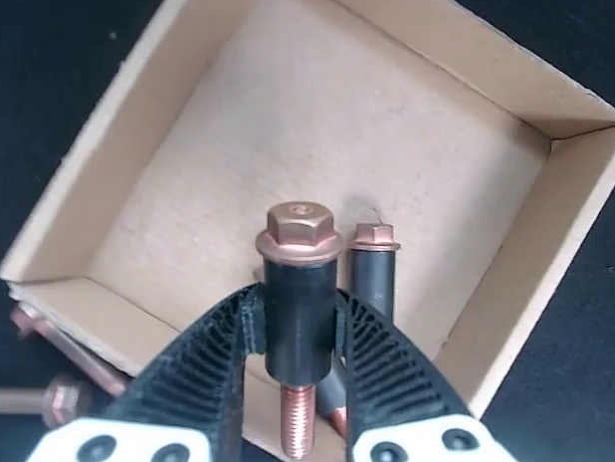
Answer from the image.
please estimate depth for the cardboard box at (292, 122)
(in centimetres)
18.1 cm
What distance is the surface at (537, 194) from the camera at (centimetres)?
17.5 cm
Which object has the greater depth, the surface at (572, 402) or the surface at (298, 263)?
The surface at (572, 402)
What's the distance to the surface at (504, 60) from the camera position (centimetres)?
15.6 cm
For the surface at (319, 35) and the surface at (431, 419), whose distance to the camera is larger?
The surface at (319, 35)
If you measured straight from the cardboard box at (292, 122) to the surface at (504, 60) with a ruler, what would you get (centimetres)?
8.0 cm
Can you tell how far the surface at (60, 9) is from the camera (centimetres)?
18.1 cm
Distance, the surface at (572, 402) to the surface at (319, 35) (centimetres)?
18.3 cm
